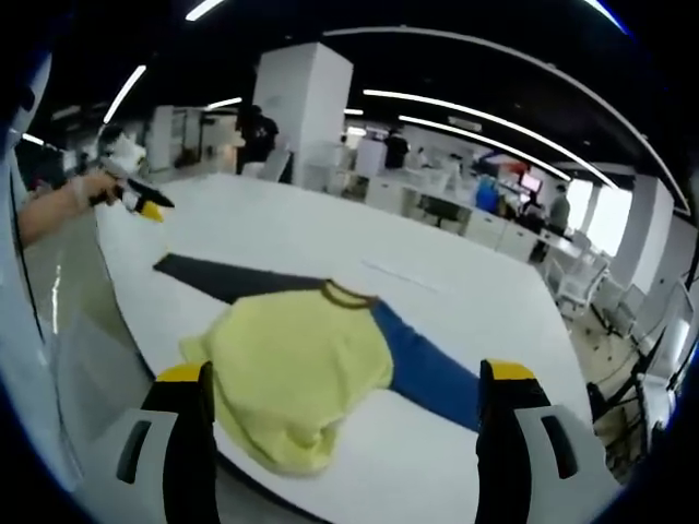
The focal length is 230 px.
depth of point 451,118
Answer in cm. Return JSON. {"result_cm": 479.3}
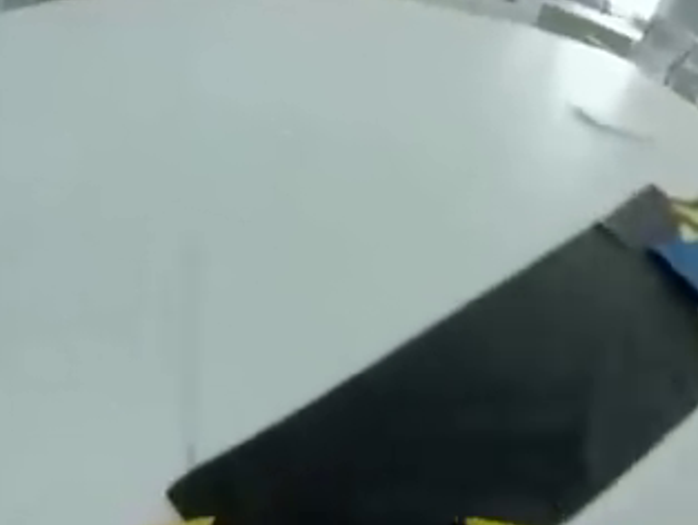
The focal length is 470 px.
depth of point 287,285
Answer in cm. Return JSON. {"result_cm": 22.0}
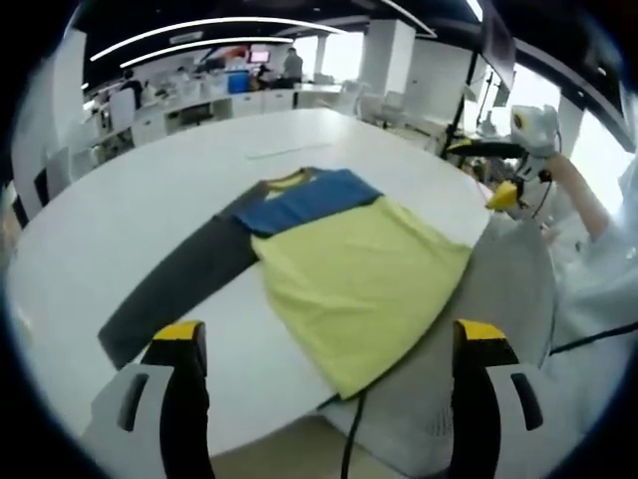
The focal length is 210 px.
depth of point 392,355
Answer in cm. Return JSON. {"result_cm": 22.6}
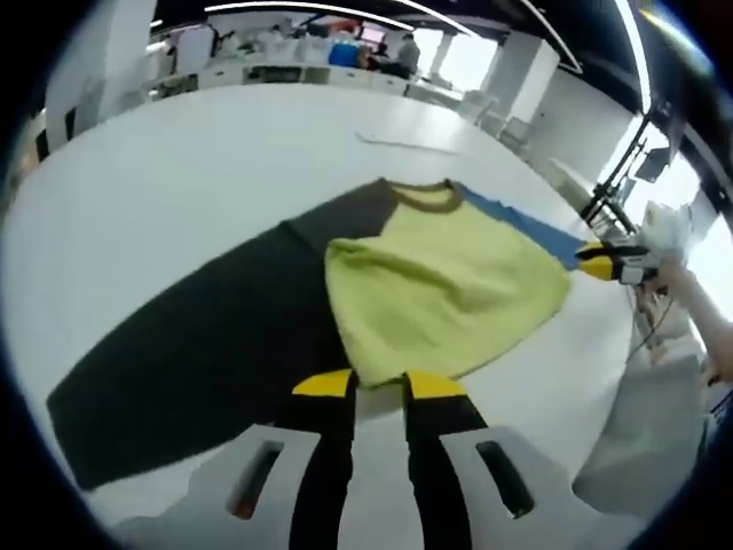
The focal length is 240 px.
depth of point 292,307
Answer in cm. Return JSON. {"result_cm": 16.5}
